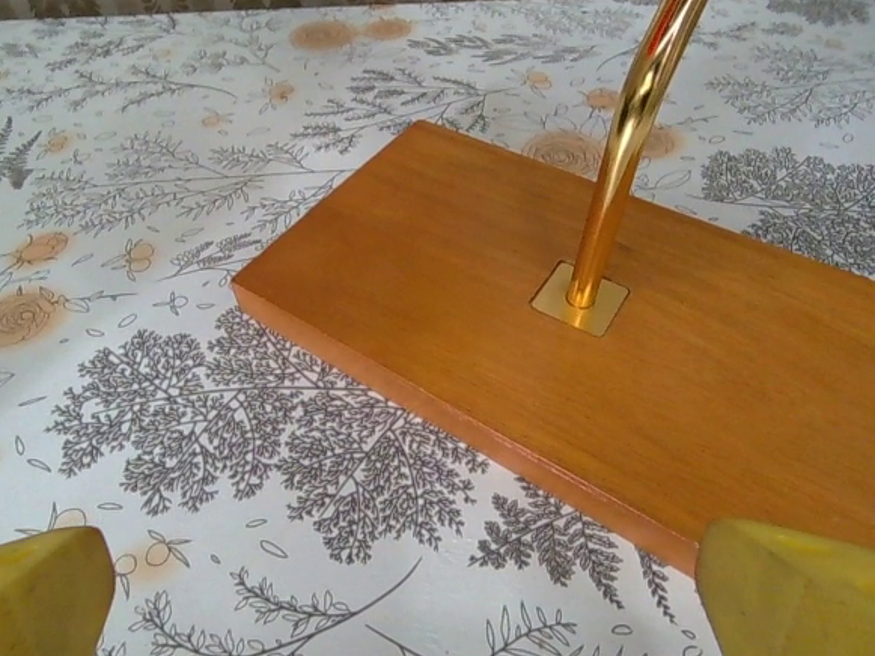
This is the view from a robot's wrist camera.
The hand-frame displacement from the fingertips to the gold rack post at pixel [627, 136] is 6 cm right, 5 cm up and 8 cm forward.
